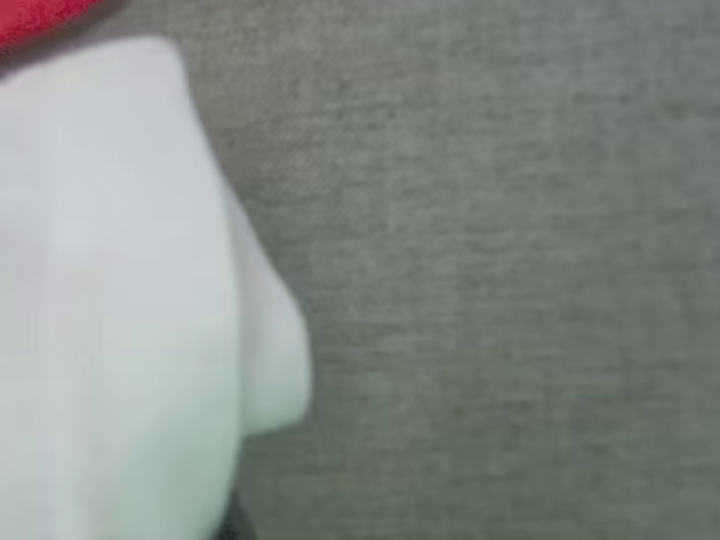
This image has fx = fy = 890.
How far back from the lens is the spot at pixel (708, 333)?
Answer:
around 13.0 cm
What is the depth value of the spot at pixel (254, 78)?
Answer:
around 13.1 cm
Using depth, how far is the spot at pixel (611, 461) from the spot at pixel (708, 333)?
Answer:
around 2.1 cm
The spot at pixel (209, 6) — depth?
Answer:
around 13.3 cm
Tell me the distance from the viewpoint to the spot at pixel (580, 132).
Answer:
around 13.4 cm
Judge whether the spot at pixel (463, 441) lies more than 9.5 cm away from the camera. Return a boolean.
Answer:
true
